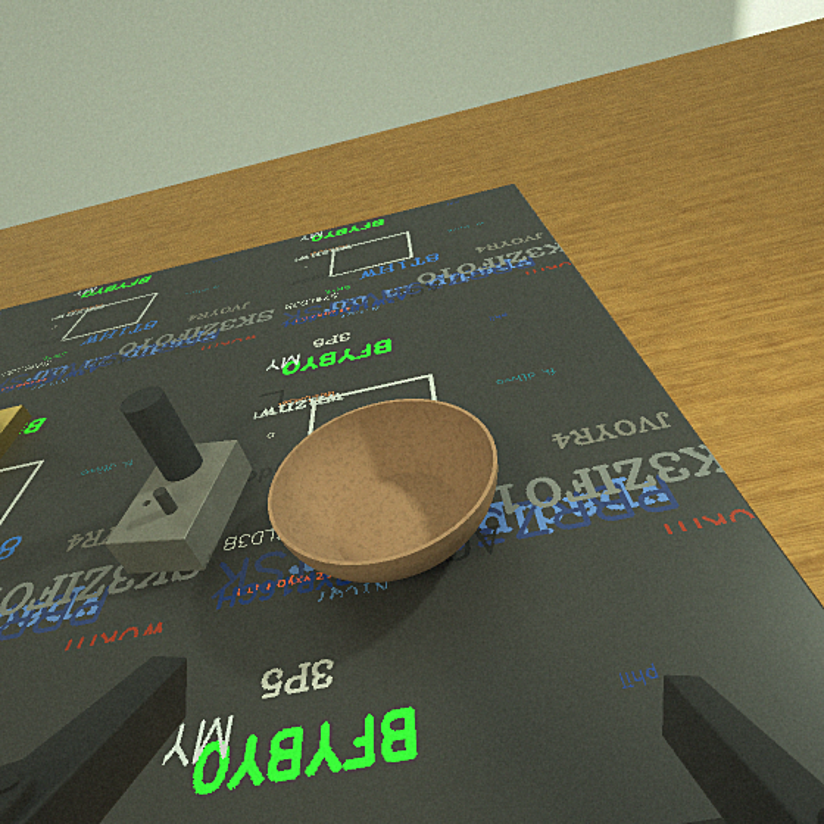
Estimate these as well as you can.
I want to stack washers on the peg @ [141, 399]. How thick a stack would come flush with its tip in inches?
2
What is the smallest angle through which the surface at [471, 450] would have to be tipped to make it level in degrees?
61
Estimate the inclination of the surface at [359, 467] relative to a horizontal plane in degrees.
47
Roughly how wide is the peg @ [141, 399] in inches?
1
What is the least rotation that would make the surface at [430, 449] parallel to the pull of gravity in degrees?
41
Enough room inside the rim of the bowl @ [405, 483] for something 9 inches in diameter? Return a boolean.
False
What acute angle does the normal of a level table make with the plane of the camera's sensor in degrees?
36
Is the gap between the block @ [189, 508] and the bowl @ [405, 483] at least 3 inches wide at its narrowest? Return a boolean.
False
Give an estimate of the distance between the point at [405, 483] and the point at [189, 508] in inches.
5
